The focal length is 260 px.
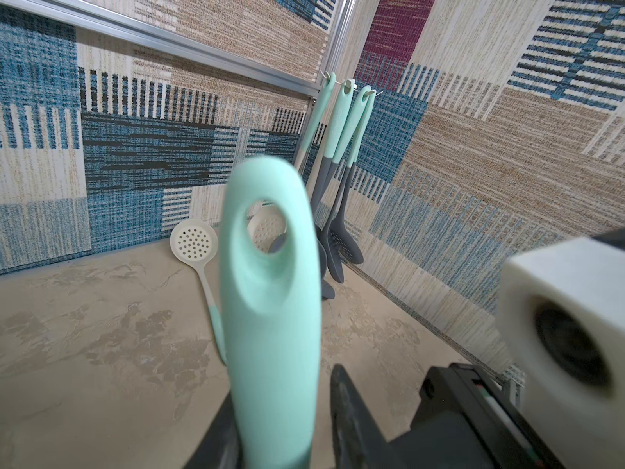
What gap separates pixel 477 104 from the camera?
54.9 centimetres

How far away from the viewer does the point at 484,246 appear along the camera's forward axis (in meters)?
0.595

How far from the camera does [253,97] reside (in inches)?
24.17

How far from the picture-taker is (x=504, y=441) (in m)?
0.102

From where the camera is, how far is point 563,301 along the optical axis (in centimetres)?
5.9

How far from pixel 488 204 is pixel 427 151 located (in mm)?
165

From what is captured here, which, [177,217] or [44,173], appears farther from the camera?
[177,217]

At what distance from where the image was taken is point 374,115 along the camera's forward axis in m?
0.679

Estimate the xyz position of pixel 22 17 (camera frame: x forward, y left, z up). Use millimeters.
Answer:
(292, 361, 253)

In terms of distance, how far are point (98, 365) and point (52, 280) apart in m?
0.181

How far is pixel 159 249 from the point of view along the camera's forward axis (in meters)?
0.548

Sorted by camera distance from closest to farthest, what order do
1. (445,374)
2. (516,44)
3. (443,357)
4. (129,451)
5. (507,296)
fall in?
(507,296)
(445,374)
(129,451)
(516,44)
(443,357)

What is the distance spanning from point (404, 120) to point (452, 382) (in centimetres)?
62.5

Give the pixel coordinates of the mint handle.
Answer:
(272,304)

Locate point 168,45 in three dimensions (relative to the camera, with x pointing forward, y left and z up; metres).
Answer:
(0.399, 0.232, 0.286)

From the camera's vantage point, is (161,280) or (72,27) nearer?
(72,27)

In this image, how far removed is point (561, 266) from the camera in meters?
0.066

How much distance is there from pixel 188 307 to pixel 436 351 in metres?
0.534
